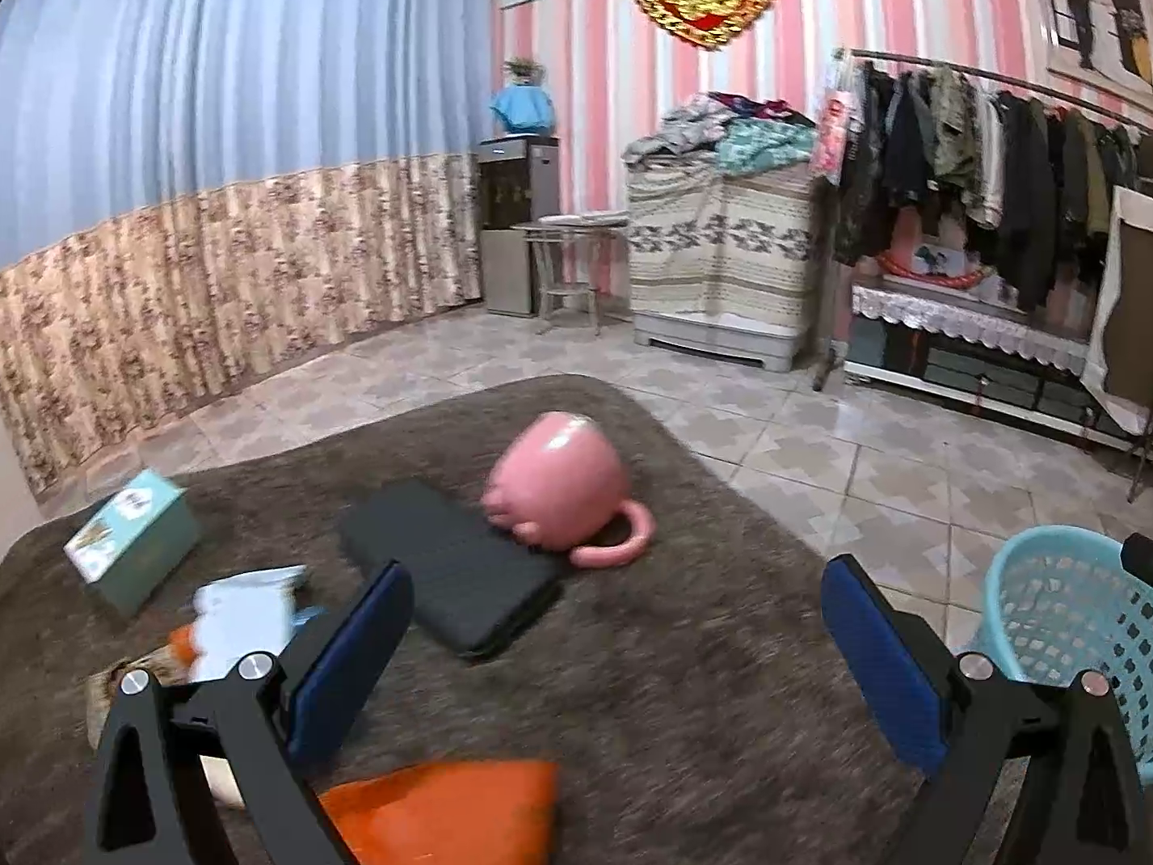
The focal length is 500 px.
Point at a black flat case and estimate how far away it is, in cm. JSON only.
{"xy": [445, 563], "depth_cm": 27.6}
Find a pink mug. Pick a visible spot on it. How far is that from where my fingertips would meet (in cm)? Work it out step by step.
Where the fingertips would meet: pixel (612, 553), depth: about 13.1 cm
Pink mug: pixel (562, 487), depth: about 28.6 cm
Forward = object depth - fingertip depth = 28.6 - 13.1 = 15.5 cm
Right of the fingertips: about -2.9 cm
Down from the fingertips: about 0.2 cm
Total distance = sqrt(forward^2 + right^2 + down^2) = sqrt(15.5^2 + (-2.9)^2 + 0.2^2) = 15.8 cm
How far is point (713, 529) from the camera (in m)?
0.318
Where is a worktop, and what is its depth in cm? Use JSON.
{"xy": [696, 677], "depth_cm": 22.3}
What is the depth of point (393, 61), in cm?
195.7
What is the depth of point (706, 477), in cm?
38.4
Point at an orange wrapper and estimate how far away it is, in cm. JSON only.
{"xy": [453, 831], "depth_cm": 13.2}
